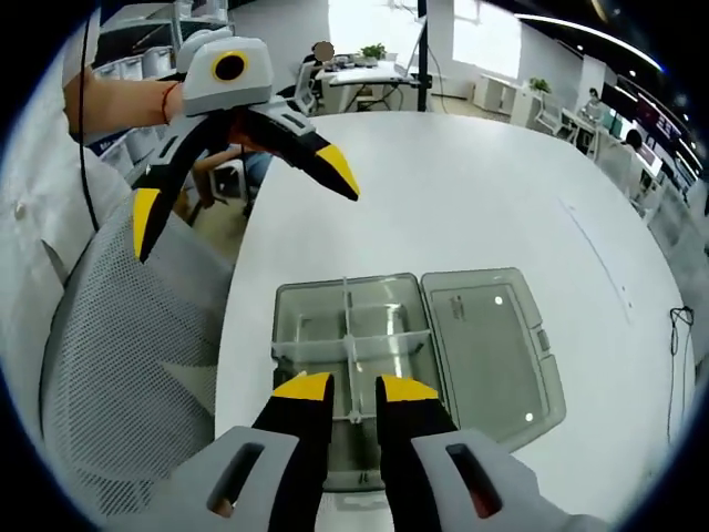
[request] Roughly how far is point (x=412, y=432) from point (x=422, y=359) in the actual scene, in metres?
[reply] 0.111 m.
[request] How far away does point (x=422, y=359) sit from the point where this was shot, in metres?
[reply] 0.169 m.
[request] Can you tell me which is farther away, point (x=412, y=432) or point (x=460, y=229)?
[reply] Point (x=460, y=229).
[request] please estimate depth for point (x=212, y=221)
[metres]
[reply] 1.464 m.
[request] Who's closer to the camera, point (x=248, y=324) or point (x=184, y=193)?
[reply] Point (x=248, y=324).
